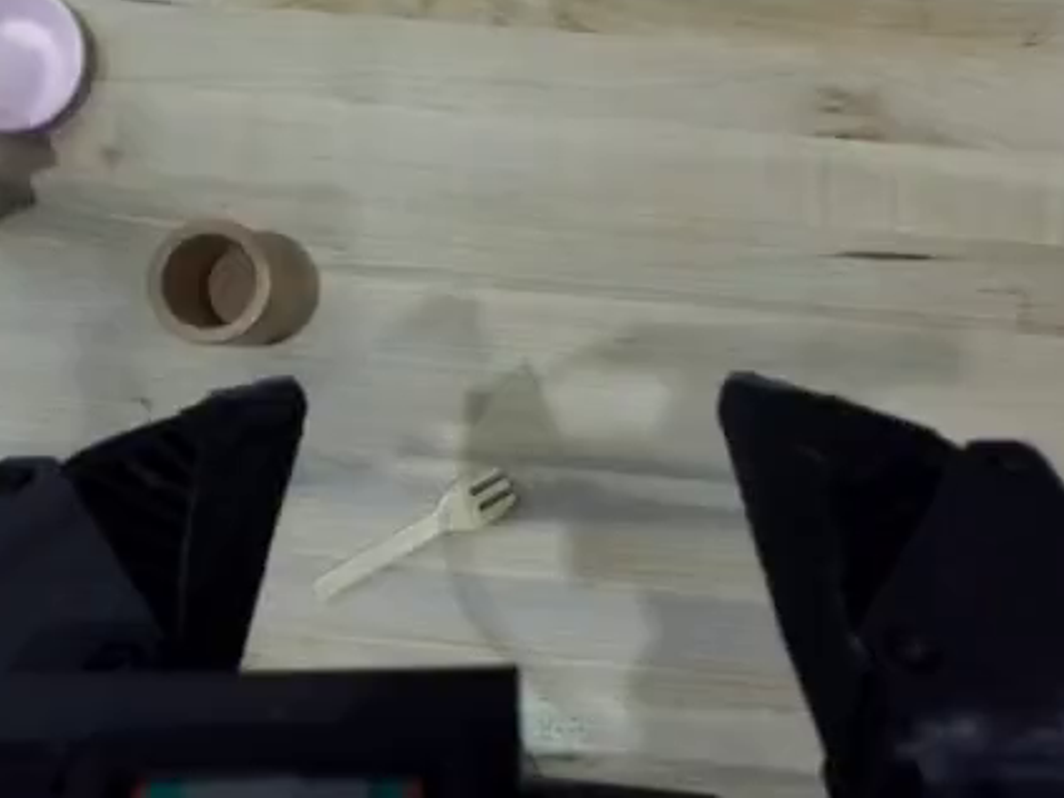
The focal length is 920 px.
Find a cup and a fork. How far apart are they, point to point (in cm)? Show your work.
Cup: at (227, 283), depth ≈ 45.9 cm
Fork: at (416, 532), depth ≈ 46.7 cm
Difference in the image plane ≈ 15.7 cm
Depth difference = 46.7 - 45.9 = 0.8 cm
Total distance = sqrt(difference in the image plane^2 + depth difference^2) = sqrt(15.7^2 + 0.8^2) = 15.7 cm
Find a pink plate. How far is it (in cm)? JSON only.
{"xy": [18, 59], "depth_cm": 48.3}
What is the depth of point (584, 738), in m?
0.462
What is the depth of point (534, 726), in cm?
46.2
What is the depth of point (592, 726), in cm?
46.2
